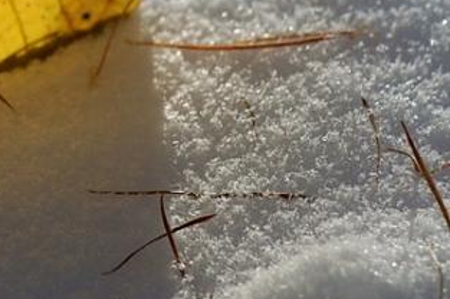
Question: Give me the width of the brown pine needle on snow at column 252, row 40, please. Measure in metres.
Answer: 0.001 metres

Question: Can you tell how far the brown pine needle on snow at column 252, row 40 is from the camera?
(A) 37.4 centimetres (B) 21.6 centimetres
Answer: (B) 21.6 centimetres

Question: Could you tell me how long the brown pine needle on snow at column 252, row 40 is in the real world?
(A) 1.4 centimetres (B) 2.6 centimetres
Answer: (B) 2.6 centimetres

